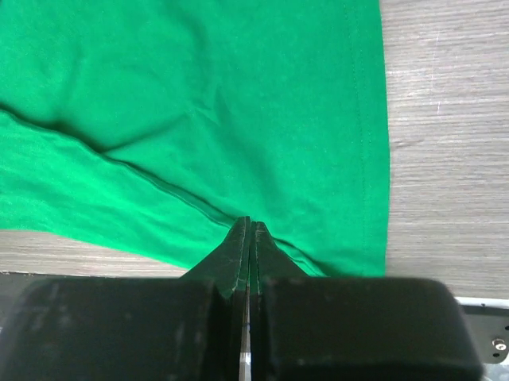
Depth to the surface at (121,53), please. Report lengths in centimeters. 22.0 cm
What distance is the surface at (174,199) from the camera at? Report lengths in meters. 0.266 m
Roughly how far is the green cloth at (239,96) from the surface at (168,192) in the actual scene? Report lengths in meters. 0.103 m
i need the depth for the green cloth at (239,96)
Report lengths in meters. 0.217 m
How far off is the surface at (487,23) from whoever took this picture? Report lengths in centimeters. 18.3 cm
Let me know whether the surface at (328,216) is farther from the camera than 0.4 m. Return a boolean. False
